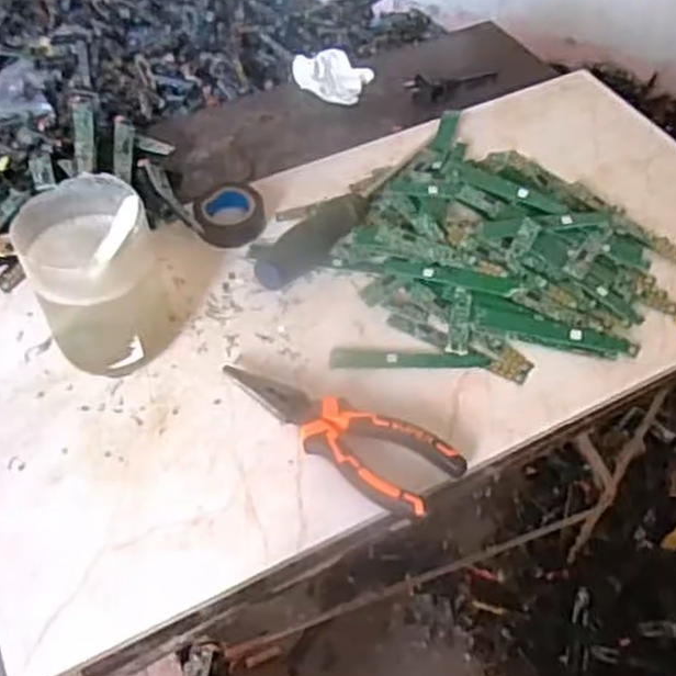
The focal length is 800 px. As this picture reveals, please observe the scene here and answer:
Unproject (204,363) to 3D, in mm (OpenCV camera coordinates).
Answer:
(-86, 17, 517)

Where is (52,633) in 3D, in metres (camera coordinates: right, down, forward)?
(-0.146, 0.151, 0.408)

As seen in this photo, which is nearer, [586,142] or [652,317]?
[652,317]

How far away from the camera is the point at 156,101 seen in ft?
4.399

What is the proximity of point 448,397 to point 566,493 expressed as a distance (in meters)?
0.482

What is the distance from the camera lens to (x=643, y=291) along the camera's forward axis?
0.553 metres

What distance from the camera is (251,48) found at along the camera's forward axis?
1383 mm

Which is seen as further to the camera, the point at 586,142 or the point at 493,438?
the point at 586,142

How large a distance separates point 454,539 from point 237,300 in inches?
19.25

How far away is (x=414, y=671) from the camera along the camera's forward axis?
2.733 feet

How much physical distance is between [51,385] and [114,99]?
0.985m

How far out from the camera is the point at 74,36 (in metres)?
1.423

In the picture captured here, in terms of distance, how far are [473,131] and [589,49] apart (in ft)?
2.597

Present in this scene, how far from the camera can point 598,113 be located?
676mm

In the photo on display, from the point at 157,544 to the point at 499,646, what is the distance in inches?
20.89

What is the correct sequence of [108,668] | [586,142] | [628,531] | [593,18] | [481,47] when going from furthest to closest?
[593,18] → [628,531] → [481,47] → [586,142] → [108,668]

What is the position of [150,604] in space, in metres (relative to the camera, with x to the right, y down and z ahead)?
(-0.099, 0.141, 0.422)

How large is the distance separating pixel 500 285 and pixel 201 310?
0.671 feet

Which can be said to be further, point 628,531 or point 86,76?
point 86,76

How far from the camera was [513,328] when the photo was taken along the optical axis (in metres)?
0.531

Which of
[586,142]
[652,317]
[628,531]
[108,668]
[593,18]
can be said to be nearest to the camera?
[108,668]

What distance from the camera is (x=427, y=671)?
832mm

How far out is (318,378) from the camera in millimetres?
508
